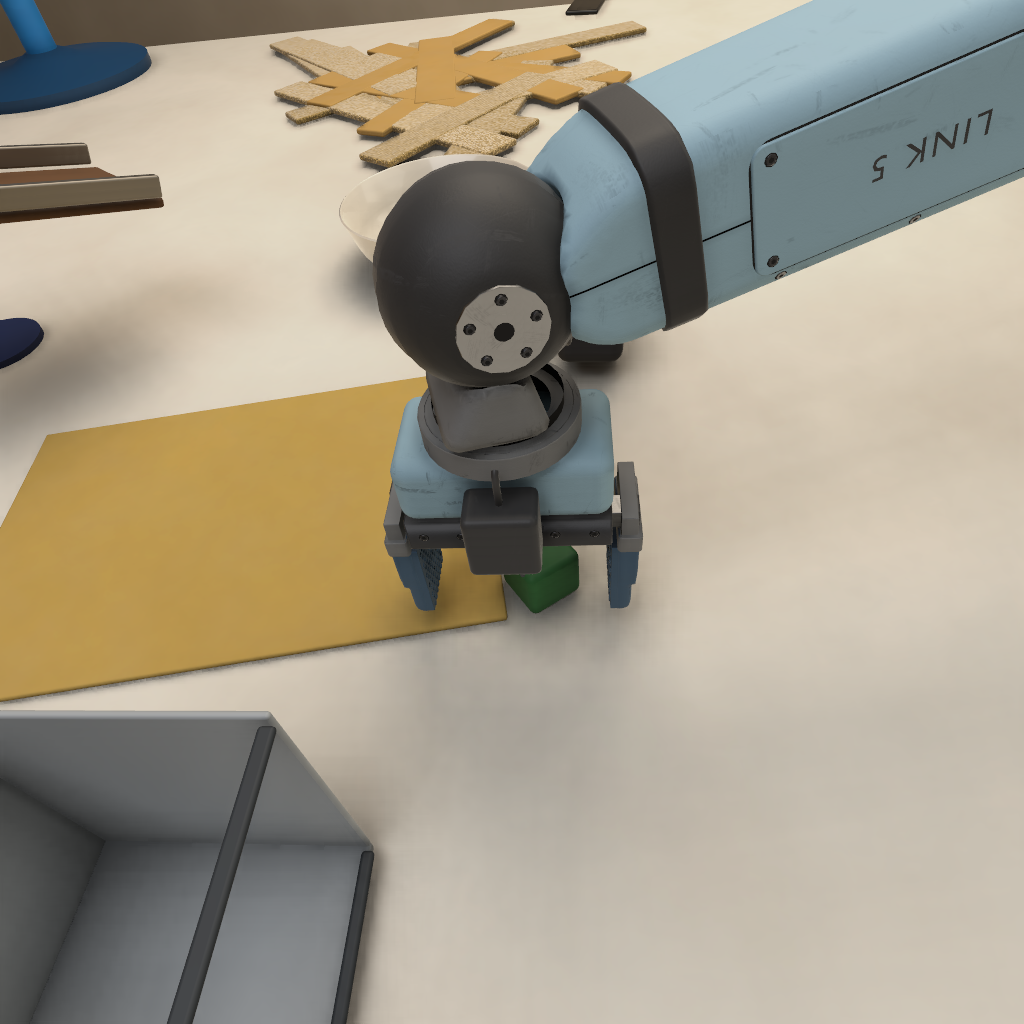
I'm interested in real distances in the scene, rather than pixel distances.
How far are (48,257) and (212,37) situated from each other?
2.151 metres

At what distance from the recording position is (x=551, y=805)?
32.2 centimetres

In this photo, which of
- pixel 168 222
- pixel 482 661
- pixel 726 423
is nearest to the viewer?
pixel 482 661

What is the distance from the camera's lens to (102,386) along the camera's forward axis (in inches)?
23.21

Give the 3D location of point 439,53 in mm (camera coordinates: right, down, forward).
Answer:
(-118, -744, 1117)

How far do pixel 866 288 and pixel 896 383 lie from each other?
0.129 m

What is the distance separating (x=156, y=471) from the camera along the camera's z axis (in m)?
0.502

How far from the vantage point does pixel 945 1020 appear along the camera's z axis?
0.257 m

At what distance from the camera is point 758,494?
43.9 cm

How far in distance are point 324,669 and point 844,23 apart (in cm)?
35.8

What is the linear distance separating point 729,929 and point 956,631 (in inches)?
7.77

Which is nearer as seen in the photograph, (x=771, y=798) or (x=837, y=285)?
(x=771, y=798)

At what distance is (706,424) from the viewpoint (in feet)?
1.597

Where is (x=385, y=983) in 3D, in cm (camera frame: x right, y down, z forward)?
(-5.2, 19.2, 28.1)

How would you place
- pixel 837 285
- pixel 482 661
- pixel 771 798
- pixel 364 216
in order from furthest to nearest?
pixel 364 216 → pixel 837 285 → pixel 482 661 → pixel 771 798

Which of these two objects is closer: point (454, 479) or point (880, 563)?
point (454, 479)

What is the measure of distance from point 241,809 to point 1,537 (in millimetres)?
393

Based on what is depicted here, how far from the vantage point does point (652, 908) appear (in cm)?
29.0

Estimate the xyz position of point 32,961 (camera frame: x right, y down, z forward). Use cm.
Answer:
(-19.4, 18.2, 27.8)

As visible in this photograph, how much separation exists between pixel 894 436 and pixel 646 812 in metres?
0.308

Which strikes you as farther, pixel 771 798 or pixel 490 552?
pixel 771 798

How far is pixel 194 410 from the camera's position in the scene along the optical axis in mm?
554

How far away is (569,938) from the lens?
0.936 ft
